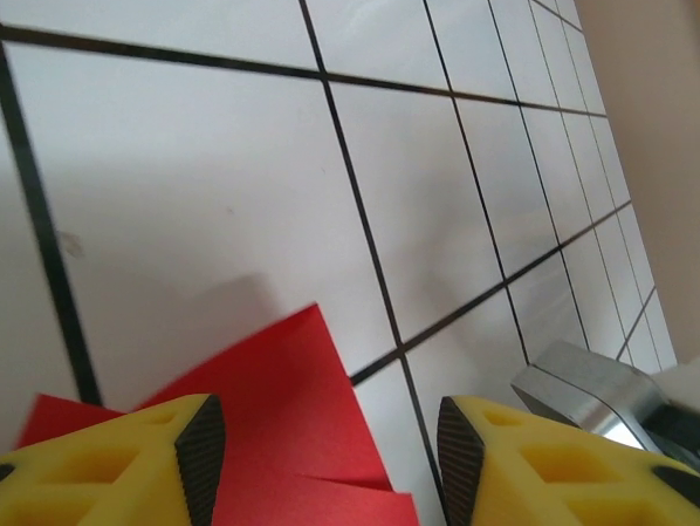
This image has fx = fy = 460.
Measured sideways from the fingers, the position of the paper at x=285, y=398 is 0.012m left.
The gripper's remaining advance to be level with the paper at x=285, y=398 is 0.023m.
